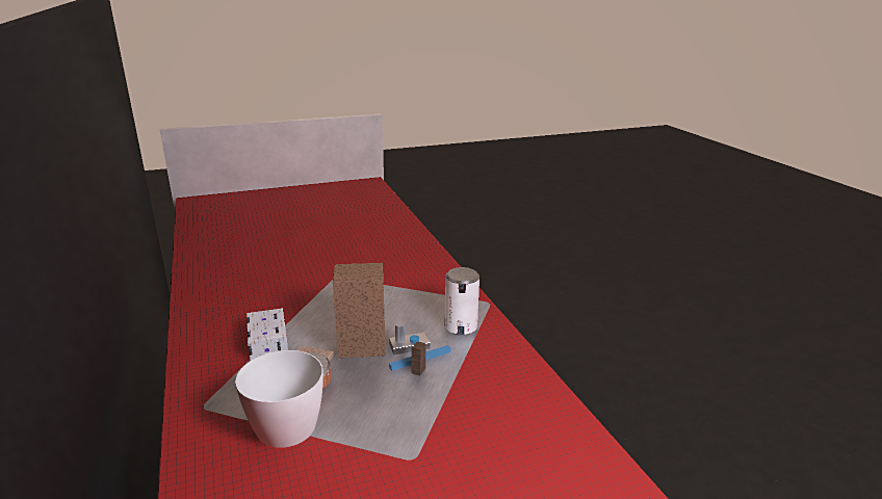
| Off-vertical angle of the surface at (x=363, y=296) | 0 degrees |
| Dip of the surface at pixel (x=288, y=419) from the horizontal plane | 81 degrees |
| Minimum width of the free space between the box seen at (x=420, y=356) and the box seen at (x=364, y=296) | 7 cm |
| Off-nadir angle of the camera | 65 degrees |
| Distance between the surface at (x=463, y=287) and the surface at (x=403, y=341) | 15 cm |
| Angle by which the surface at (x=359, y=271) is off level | 0 degrees |
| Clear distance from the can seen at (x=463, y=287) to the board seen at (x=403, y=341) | 5 cm |
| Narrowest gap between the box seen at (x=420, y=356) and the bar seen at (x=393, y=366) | 1 cm |
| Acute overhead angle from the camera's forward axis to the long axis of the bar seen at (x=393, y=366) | 60 degrees |
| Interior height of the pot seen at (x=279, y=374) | 10 cm |
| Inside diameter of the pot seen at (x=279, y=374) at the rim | 12 cm |
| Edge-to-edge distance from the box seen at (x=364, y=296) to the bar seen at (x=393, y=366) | 4 cm |
